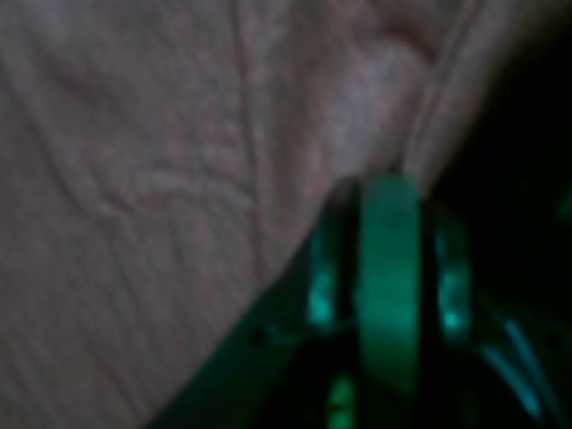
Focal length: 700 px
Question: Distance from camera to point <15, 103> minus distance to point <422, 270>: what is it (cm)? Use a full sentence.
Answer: How much farther point <15, 103> is than point <422, 270> from the camera: 10.3 cm.

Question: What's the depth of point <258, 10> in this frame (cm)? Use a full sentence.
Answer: From the lens, point <258, 10> is about 14.3 cm away.

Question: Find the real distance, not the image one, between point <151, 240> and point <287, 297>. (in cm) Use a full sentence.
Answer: The distance separating point <151, 240> and point <287, 297> is roughly 8.0 cm.

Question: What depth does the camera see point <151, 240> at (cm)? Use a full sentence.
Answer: The distance from the camera to point <151, 240> is 16.2 cm.

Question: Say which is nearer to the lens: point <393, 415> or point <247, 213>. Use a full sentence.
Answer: Weighing point <393, 415> against point <247, 213> for camera distance, the nearer is point <393, 415>.

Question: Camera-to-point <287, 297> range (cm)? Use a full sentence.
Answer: The camera sees point <287, 297> at a depth of 8.8 cm.

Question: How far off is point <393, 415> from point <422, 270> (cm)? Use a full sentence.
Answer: Point <422, 270> and point <393, 415> are 1.9 cm apart.

